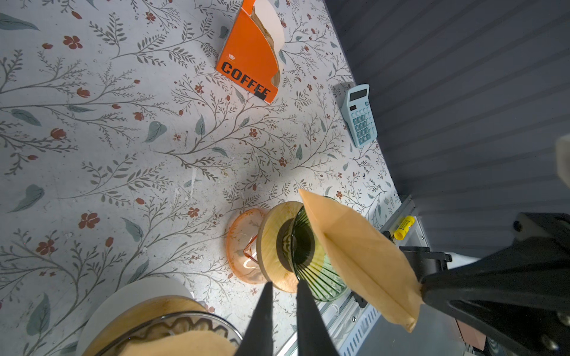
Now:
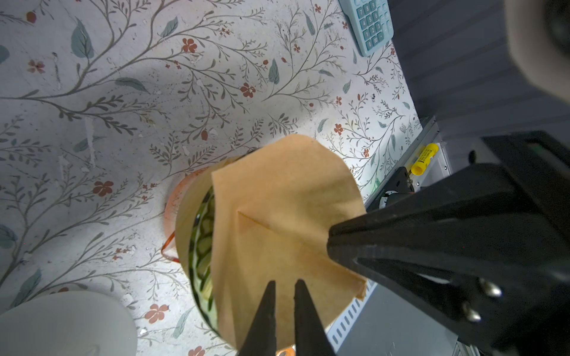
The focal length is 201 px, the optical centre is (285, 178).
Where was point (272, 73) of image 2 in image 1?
[298, 153]
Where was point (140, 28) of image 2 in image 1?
[230, 121]
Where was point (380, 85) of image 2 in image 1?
[368, 168]
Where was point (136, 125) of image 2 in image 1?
[218, 176]
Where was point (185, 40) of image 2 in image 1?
[251, 129]
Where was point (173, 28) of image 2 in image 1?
[246, 122]
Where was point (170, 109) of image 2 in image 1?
[237, 168]
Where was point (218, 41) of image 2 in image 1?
[269, 131]
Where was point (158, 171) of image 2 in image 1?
[225, 206]
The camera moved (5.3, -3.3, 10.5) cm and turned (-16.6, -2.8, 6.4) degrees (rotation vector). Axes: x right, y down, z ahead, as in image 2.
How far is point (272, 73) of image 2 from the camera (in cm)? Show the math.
In image 1: (298, 153)
Lens distortion: small, but non-square pixels can throw off triangulation
Estimated depth ~ 27.7 cm
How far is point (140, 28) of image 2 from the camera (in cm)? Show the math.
In image 1: (230, 121)
Lens distortion: small, but non-square pixels can throw off triangulation
Estimated depth ~ 20.0 cm
